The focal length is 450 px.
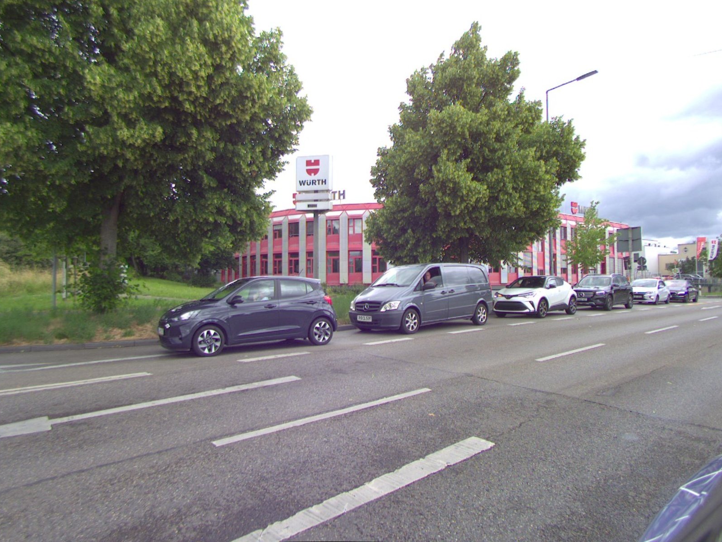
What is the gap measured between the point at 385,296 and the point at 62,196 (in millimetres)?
9251

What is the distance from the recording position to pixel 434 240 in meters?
19.8

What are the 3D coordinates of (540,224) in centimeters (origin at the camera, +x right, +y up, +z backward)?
(841, 212, -2159)

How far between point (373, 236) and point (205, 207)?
1116 centimetres

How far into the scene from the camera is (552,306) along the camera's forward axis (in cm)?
1683

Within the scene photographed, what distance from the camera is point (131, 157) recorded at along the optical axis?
8.84 m

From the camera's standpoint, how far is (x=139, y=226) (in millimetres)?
12899

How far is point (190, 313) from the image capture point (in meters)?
8.13

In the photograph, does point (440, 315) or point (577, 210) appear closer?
point (440, 315)

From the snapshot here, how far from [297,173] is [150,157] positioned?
60.5 ft

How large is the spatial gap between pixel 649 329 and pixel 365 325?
737 centimetres

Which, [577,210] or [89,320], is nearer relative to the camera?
[89,320]

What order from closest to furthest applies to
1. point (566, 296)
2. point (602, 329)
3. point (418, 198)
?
1. point (602, 329)
2. point (566, 296)
3. point (418, 198)

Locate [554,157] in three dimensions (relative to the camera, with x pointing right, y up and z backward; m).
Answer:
(7.63, 4.32, -18.14)

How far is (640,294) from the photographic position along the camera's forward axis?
2676cm

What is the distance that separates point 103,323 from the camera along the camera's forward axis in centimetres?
1072

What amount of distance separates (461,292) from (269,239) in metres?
33.9

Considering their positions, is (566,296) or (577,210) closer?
(566,296)

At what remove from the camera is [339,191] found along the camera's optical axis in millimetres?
41545

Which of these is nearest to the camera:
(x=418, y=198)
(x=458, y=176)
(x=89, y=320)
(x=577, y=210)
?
(x=89, y=320)

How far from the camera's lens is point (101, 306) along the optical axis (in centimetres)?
1124

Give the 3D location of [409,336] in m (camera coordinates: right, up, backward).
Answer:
(1.12, -1.45, -10.38)

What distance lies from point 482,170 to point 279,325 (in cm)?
1257
